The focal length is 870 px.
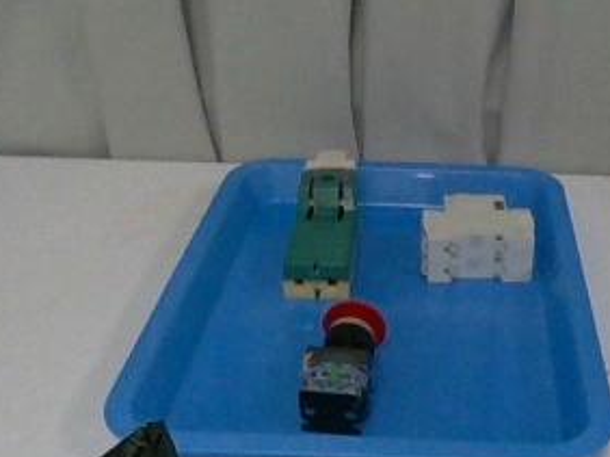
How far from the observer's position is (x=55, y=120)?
2.460ft

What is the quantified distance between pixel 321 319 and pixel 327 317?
0.158 feet

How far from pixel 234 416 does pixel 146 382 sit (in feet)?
0.170

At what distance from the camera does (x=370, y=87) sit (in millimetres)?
684

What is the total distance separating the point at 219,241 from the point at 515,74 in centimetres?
26.0

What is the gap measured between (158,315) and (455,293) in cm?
19.5

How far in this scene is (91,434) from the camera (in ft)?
1.599

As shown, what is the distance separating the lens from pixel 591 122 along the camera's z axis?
0.675m

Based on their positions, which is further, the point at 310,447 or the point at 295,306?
the point at 295,306

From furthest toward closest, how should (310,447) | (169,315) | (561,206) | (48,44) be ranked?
(48,44) → (561,206) → (169,315) → (310,447)

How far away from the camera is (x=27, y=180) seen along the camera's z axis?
2.547 ft

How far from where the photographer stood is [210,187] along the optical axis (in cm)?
74.8

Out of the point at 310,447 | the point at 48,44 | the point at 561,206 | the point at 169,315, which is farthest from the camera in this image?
the point at 48,44

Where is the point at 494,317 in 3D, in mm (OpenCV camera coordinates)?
(124, 58, 555)

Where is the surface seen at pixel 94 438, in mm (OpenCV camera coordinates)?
(-112, 114, 484)

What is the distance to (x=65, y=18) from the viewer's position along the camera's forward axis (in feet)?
2.286

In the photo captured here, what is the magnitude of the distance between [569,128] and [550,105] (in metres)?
0.029

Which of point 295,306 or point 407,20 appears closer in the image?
point 295,306

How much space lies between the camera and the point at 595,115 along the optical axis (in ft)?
2.204

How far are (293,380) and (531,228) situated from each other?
19.8cm

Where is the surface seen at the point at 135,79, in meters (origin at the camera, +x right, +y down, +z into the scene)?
(-0.131, -0.117, 0.708)

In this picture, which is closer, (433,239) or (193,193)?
(433,239)

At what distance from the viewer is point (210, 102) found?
72.2cm
